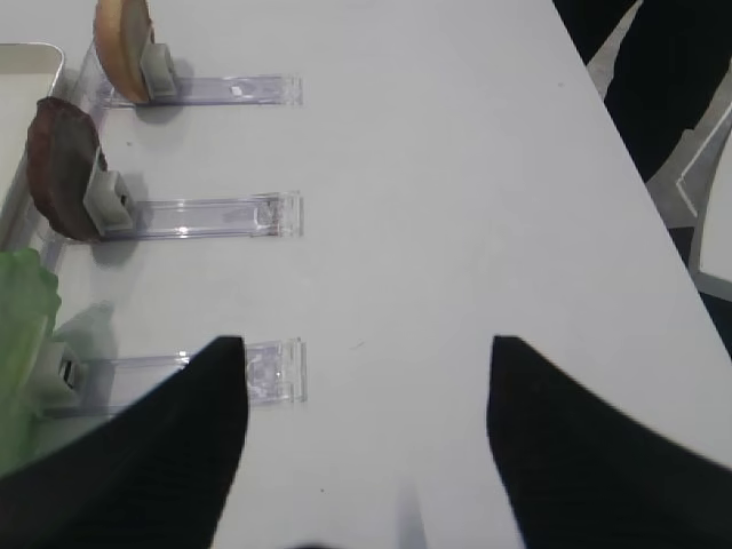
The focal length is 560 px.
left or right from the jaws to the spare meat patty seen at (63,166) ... left
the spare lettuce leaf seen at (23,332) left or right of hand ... left
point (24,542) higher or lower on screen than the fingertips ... lower
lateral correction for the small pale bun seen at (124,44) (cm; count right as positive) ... -17.7
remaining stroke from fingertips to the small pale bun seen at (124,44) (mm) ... 338
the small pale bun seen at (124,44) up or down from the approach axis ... up
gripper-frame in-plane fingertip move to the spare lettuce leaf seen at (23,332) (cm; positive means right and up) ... [-17.8, -7.5]
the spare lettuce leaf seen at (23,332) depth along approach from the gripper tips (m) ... 0.153
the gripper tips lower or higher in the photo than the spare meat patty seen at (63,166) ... lower
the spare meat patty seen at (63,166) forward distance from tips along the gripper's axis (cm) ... 23.1
